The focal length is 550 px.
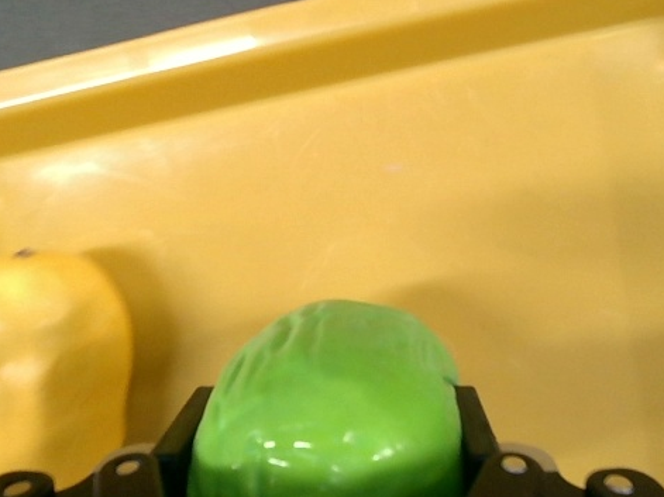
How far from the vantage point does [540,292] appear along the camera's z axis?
20.0cm

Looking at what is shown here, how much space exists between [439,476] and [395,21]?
0.132m

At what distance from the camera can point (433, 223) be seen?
0.656 feet

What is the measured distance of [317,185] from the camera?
7.95 inches

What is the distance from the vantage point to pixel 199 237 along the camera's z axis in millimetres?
210

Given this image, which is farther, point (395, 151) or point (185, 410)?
point (395, 151)

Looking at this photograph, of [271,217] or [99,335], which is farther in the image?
[271,217]

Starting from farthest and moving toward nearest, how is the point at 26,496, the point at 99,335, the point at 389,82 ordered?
the point at 389,82
the point at 99,335
the point at 26,496

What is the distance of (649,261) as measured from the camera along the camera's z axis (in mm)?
193

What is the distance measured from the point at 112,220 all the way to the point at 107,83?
0.055 meters

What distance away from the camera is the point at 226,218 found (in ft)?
0.681

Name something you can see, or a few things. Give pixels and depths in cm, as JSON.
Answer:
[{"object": "potato", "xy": [26, 358], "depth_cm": 16.1}, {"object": "apple", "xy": [329, 421], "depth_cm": 11.0}]

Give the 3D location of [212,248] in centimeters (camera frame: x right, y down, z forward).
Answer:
(-4.5, 0.0, 21.0)

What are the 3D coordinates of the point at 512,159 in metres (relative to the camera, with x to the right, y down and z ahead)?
(0.065, -0.032, 0.193)

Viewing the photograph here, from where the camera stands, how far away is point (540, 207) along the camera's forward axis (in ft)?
0.639

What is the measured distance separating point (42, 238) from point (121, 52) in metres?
0.084

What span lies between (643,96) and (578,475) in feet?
0.477

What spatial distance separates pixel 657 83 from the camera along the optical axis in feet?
0.600
